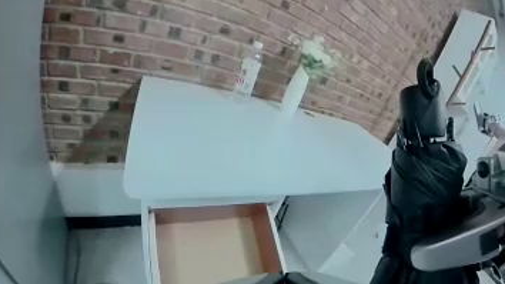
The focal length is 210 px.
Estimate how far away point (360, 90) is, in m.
1.228
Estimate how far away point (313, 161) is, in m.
0.593
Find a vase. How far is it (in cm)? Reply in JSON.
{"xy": [298, 82], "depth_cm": 81.5}
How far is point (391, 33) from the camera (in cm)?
105.7
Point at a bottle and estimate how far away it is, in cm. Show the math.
Position in the image: (251, 67)
Edges: (240, 95), (260, 41)
Apparent size = √((260 - 240)² + (95 - 41)²) = 58 px
Physical size ≈ 19.8 cm
Depth = focal length × physical size / apparent size = 210 × 19.8 / 58 = 71.7 cm
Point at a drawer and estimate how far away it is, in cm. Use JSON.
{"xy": [203, 247], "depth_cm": 50.8}
